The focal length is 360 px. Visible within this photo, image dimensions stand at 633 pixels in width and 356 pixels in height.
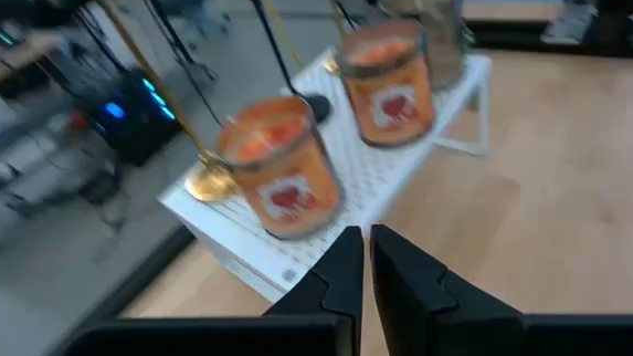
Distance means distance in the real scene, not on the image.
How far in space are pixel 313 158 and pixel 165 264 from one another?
0.345m

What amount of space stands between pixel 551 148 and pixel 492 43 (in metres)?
0.278

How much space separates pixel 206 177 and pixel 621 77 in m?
0.579

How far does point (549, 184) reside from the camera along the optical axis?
0.406 metres

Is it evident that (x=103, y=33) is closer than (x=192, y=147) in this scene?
No

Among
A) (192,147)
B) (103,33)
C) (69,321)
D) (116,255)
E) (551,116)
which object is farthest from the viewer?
(103,33)

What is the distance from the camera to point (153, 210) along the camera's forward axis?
81.17 inches

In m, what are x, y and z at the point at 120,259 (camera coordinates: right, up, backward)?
(-1.000, -0.415, -1.856)

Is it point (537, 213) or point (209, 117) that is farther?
point (209, 117)

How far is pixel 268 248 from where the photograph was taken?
0.945 feet

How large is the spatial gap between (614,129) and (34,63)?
3.116m

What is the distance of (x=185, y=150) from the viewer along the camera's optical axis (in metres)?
2.404

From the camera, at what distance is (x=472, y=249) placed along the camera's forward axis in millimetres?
381

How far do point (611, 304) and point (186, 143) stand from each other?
2.477m

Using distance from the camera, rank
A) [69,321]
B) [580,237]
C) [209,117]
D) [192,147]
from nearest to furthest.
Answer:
[580,237], [69,321], [192,147], [209,117]

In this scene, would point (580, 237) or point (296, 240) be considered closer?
point (296, 240)

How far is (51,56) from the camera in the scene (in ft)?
7.652

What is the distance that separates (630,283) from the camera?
0.310m

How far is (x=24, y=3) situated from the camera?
2460 millimetres

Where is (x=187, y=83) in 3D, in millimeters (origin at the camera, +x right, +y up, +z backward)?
(-1093, 800, -3051)

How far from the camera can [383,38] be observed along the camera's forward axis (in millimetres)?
292

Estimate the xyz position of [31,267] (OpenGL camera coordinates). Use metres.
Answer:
(-1.610, -0.503, -2.061)

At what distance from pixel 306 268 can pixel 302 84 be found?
0.887 feet
